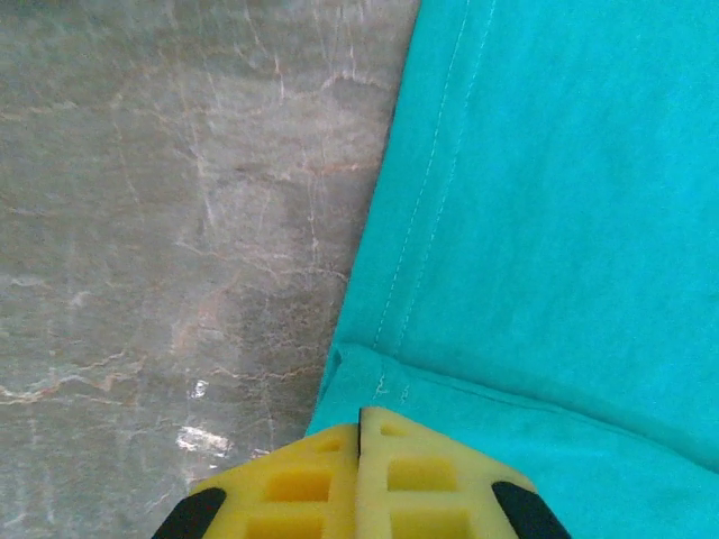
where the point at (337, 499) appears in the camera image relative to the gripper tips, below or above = Below.
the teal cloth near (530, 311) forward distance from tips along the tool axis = 3 cm.
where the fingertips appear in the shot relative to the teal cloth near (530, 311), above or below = Below.
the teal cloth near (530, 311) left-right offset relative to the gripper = Right: 5 cm.
